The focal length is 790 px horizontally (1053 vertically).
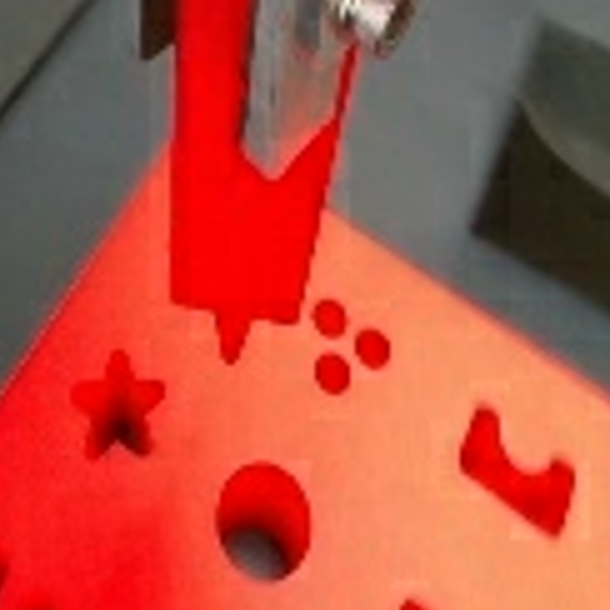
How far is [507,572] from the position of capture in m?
0.305

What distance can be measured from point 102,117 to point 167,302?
140mm

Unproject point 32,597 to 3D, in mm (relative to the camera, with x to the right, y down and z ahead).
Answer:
(-96, 78, 271)

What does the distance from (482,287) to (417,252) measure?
0.113 ft

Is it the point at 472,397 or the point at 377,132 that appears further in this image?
the point at 377,132

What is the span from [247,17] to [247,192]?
3.7cm

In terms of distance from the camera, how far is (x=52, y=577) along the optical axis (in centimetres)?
27.4

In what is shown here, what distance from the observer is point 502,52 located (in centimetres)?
49.8

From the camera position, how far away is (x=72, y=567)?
277mm

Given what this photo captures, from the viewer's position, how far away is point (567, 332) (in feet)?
1.364

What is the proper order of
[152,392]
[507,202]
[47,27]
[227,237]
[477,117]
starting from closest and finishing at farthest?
[227,237]
[152,392]
[507,202]
[47,27]
[477,117]

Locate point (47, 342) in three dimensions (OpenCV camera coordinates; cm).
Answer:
(-10.5, 1.2, 31.1)

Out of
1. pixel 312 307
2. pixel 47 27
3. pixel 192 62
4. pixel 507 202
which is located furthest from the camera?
pixel 47 27

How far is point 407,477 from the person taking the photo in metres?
0.314

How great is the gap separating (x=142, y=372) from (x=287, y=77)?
0.653 ft

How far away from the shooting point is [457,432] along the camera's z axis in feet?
1.067

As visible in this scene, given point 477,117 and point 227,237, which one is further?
point 477,117

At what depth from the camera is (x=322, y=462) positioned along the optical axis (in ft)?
1.018

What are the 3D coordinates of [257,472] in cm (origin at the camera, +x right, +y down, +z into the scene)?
(-1.9, 4.8, 30.9)

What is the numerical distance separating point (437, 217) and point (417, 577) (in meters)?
0.177

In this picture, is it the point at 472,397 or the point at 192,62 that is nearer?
the point at 192,62

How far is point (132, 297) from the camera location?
32.7 centimetres
